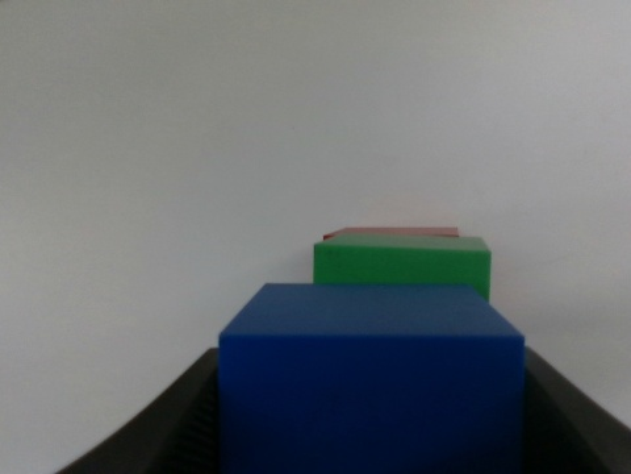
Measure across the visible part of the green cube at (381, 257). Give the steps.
Real size ≈ 4.9 cm
Edge pixels: (314, 251), (489, 269)
Apparent size = √((489 - 314)² + (269 - 251)²) = 176 px
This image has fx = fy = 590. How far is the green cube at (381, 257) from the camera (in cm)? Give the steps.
Depth = focal length × real size / apparent size = 590 × 4.9 / 176 = 16.4 cm
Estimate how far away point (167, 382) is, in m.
0.274
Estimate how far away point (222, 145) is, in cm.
26.7
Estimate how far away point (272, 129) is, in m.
0.265
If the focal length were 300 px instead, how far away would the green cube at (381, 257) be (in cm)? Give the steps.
Depth = focal length × real size / apparent size = 300 × 4.9 / 176 = 8.4 cm
